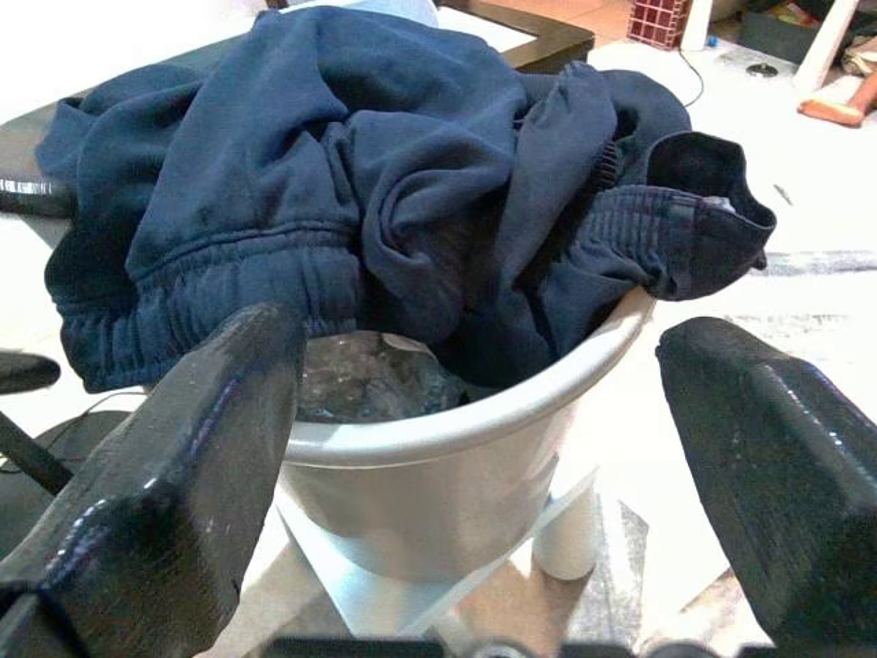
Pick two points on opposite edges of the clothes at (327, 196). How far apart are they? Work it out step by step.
Physical size ≈ 30.0 cm
Endpoints: (76, 196), (752, 196)
Apparent size = 752 - 76 = 676 px
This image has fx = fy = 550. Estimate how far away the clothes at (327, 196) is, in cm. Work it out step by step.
Distance from the camera = focal length × physical size / apparent size = 550 × 30.0 / 676 = 24.4 cm
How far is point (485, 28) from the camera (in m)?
0.966
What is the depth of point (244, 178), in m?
0.214
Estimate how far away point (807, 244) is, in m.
1.151
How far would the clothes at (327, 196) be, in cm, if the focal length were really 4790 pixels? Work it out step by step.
Distance from the camera = focal length × physical size / apparent size = 4790 × 30.0 / 676 = 212.6 cm
